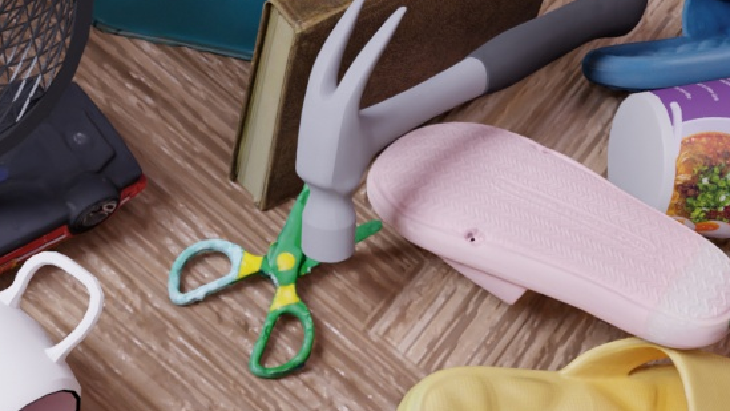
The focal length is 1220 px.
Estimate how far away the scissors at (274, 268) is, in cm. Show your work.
Edge pixels: (364, 222), (278, 378)
Real size across the view ~ 9.7 cm
Apparent size = sqrt((364 - 278)**2 + (378 - 222)**2) = 178 px
Depth = focal length * real size / apparent size = 1220 * 9.7 / 178 = 66.5 cm
